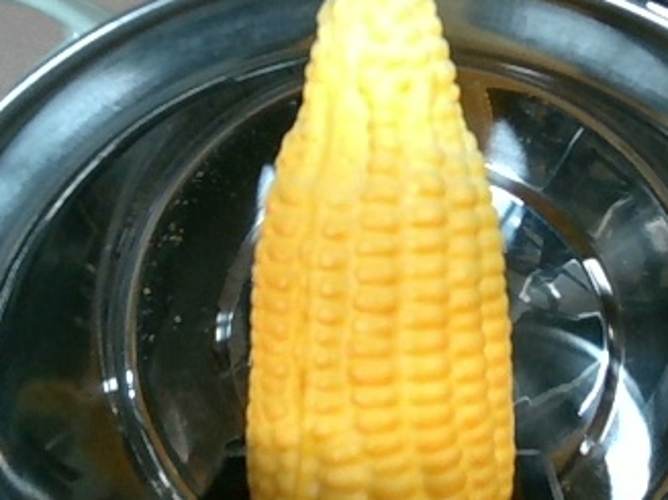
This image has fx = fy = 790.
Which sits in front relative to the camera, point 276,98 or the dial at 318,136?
Not in the image
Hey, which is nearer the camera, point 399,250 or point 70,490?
point 399,250
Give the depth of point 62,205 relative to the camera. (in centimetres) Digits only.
17.9
